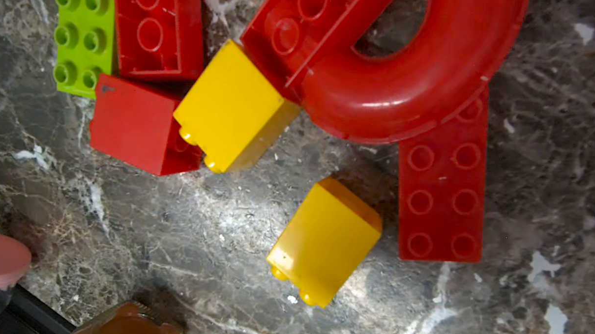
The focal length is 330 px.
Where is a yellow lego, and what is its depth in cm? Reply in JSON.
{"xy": [331, 235], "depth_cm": 13.1}
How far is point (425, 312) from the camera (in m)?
0.159
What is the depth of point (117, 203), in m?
0.191
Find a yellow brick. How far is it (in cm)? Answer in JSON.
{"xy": [232, 114], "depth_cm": 13.2}
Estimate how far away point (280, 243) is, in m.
0.137
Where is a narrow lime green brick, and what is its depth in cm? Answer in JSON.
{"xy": [85, 41], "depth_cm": 15.3}
